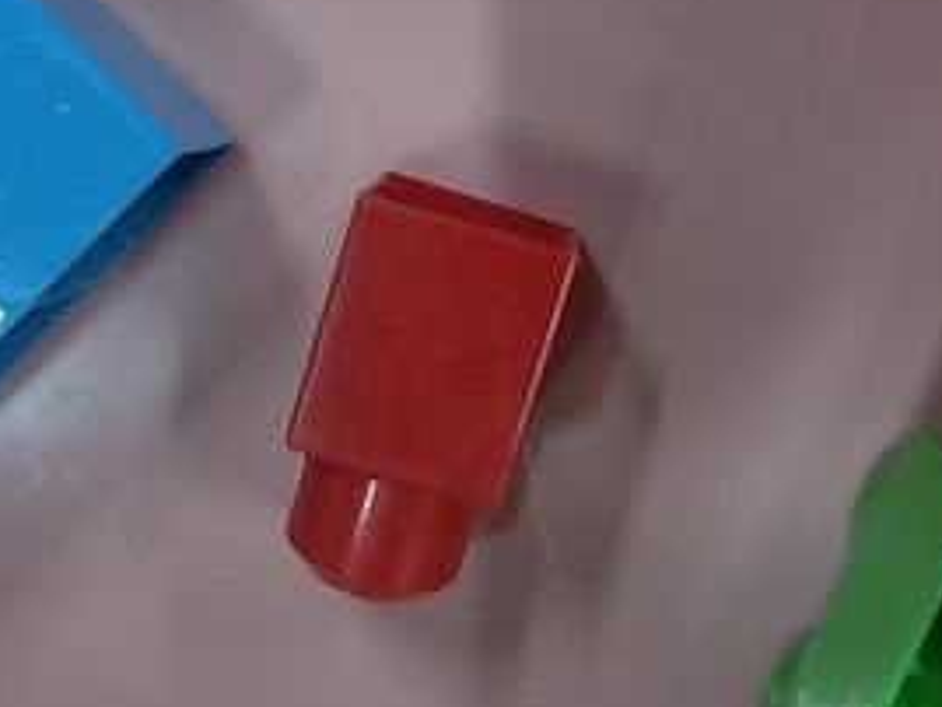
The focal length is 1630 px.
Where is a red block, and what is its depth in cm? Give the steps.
Pixel: (439, 320)
Endpoints: (308, 361), (522, 430)
Apparent size = sqrt((522 - 308)^2 + (430 - 361)^2) = 225 px
Real size ≈ 3.0 cm
Depth = focal length * real size / apparent size = 1630 * 3.0 / 225 = 21.7 cm
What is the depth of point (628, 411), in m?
0.25
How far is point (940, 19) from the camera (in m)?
0.24
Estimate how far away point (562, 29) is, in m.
0.25
